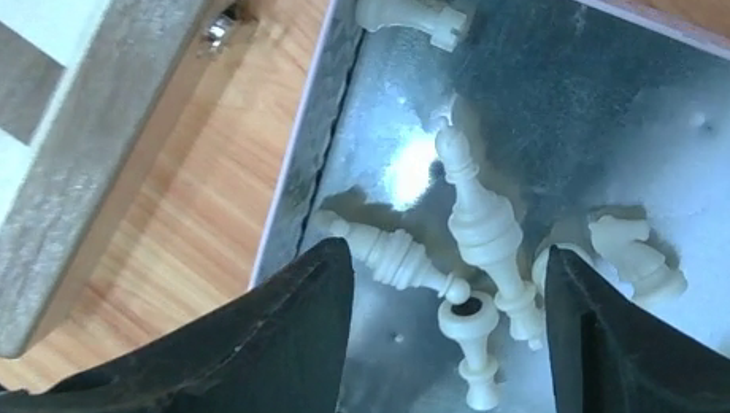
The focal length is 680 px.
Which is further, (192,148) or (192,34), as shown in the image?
(192,148)

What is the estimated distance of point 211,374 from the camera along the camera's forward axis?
8.2 cm

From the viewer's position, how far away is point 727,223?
0.630 feet

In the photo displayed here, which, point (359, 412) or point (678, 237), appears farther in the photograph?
point (359, 412)

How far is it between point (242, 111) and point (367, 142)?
43 millimetres

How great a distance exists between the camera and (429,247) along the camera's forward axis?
0.222m

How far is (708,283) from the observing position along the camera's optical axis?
20.1 cm

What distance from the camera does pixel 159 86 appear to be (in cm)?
20.4

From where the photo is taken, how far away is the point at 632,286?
0.656 ft

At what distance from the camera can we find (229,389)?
81 millimetres

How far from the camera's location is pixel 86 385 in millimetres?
79

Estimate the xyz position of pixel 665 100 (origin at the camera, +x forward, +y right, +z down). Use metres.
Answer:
(0.184, 0.086, -0.030)

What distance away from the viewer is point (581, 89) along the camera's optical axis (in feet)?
0.624

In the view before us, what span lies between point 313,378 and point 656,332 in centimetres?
5.7

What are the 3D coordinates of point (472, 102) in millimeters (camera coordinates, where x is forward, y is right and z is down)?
(200, 32, -31)

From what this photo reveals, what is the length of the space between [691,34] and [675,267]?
0.081m

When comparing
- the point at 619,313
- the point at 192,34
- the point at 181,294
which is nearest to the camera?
the point at 619,313

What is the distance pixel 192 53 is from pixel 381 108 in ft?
0.185

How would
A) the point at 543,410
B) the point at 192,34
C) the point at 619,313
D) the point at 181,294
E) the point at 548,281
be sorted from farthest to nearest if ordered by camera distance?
the point at 181,294 → the point at 543,410 → the point at 192,34 → the point at 548,281 → the point at 619,313

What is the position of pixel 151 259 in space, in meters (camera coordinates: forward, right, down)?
(0.259, -0.075, 0.019)

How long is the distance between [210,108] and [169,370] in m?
0.157

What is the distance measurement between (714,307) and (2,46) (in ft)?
0.748

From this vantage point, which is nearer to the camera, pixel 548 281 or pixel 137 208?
pixel 548 281
